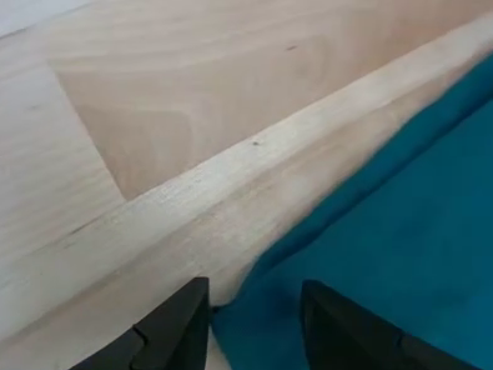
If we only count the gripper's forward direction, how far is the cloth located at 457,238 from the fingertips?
Something like 3 cm.
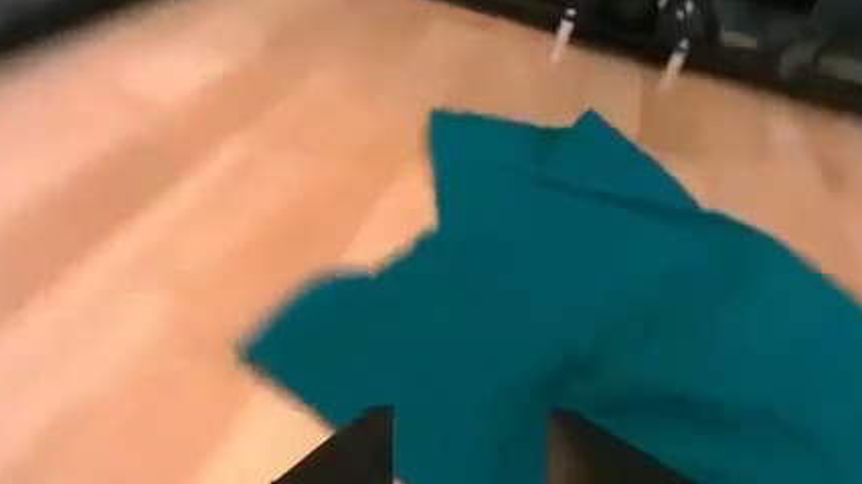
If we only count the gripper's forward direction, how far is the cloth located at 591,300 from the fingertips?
Something like 21 cm.
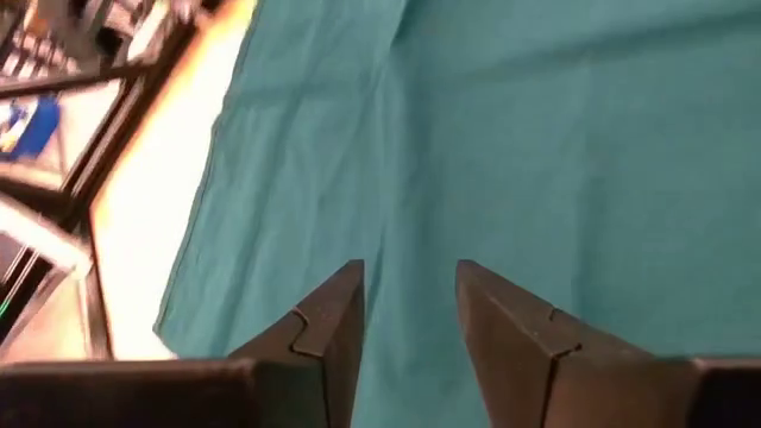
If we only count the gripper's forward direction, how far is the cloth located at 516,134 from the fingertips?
Something like 10 cm.
